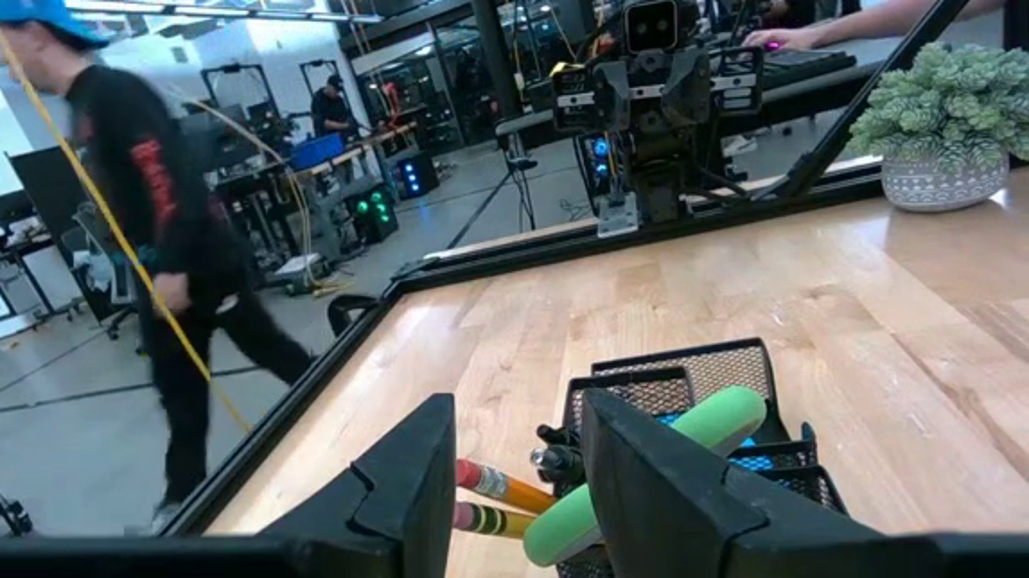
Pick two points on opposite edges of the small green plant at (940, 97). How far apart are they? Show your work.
Physical size ≈ 11.6 cm
Opposite edges: (940, 43), (940, 167)
Size in the image = 167 − 43 = 124 px
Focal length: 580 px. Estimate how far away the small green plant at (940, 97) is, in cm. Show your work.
Depth = focal length × physical size / size in the image = 580 × 11.6 / 124 = 54.3 cm
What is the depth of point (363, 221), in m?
4.791
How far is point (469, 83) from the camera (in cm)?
507.1
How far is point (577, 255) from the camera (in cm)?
74.3
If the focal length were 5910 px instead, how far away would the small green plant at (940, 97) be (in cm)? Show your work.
Depth = focal length × physical size / size in the image = 5910 × 11.6 / 124 = 552.9 cm
